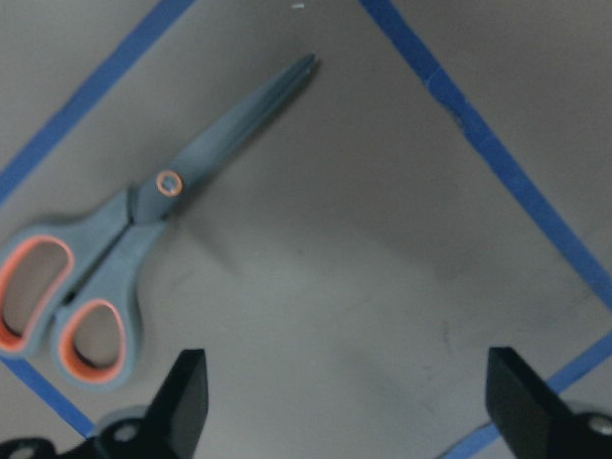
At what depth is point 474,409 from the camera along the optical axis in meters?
0.219

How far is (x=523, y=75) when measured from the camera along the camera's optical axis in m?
0.190

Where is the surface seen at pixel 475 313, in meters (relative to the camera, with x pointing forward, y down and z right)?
(0.210, 0.039, 0.078)

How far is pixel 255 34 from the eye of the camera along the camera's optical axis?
19.5 centimetres

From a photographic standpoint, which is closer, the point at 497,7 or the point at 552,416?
the point at 552,416

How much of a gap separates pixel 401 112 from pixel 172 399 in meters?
0.145

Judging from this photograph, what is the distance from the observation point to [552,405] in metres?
0.104

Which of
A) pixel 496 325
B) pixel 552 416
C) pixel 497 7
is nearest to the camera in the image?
pixel 552 416

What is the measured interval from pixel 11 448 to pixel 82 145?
0.147 meters

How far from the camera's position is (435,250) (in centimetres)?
20.7

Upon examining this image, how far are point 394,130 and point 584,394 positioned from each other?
0.153 m

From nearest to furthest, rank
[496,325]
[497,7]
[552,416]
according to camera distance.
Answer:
[552,416], [497,7], [496,325]

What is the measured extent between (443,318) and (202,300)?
0.113 meters

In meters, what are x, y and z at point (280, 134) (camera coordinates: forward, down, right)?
(0.202, -0.042, -0.011)

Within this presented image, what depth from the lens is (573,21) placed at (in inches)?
7.31

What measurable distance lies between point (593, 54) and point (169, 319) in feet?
0.721

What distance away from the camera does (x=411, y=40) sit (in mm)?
190

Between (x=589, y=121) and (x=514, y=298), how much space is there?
3.25 inches

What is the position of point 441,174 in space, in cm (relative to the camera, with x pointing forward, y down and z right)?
(20.0, -2.4, 5.9)

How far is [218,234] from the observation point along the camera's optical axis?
212 mm

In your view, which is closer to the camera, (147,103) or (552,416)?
(552,416)

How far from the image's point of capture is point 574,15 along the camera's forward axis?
0.185 meters

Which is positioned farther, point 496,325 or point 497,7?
point 496,325
